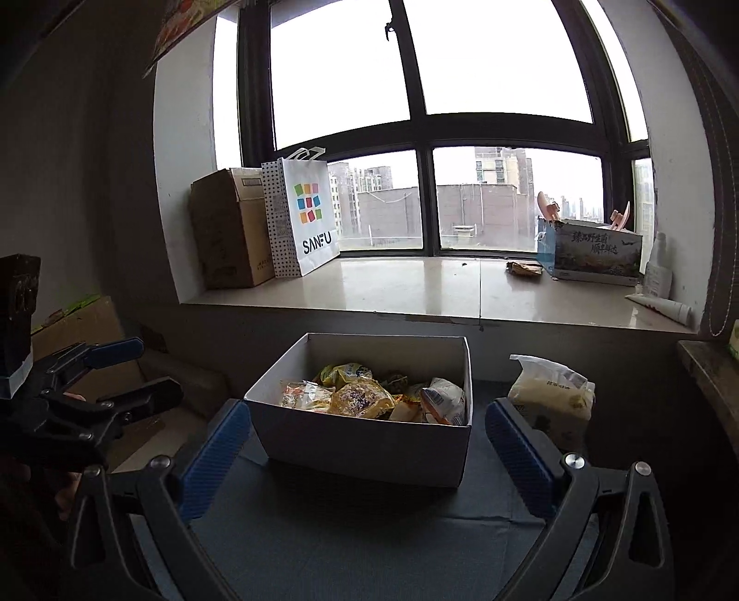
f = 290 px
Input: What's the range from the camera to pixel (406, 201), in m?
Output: Approx. 0.996 meters
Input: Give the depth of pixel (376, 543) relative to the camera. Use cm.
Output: Approx. 25.2 centimeters
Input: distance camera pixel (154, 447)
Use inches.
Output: Approx. 26.3 inches
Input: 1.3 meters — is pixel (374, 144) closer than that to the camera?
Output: Yes
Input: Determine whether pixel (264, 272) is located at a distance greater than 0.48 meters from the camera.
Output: Yes
